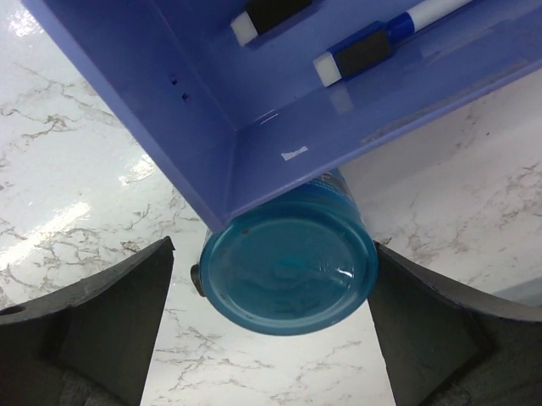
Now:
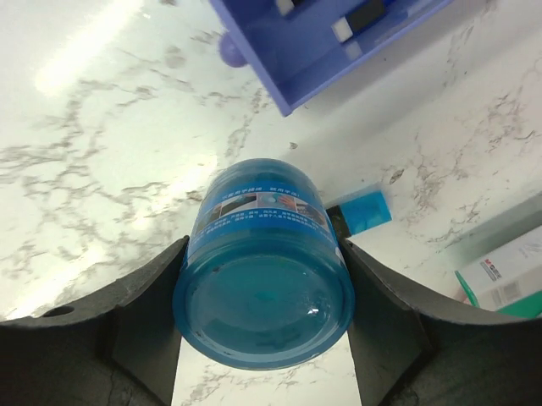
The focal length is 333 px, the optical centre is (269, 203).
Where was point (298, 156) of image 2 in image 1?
hidden
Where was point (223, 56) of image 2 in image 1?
hidden
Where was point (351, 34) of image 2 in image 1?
[338, 77]
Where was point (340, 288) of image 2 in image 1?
on the gripper
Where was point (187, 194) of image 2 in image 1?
[123, 244]
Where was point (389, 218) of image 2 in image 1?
hidden
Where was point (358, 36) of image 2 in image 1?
[349, 82]
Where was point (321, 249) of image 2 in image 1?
moved
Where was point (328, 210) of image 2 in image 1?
hidden
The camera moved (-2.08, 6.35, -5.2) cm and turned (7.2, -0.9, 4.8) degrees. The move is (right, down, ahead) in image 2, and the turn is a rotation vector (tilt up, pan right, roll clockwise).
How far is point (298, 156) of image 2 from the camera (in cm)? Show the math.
In image 1: hidden, so can't triangulate
Estimated depth ~ 23.8 cm
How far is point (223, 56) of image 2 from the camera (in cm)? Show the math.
In image 1: hidden, so can't triangulate
Estimated depth ~ 17.7 cm
